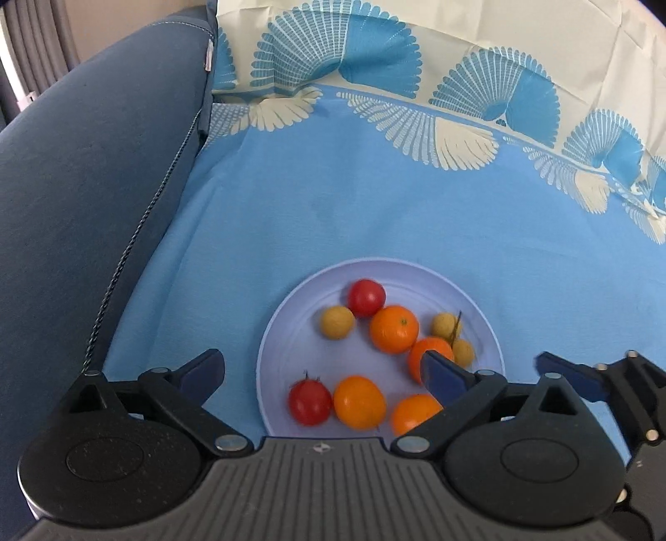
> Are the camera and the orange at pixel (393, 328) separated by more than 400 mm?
Nope.
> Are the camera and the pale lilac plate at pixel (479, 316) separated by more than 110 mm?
Yep.
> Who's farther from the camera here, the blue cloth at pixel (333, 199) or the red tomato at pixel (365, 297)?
The blue cloth.
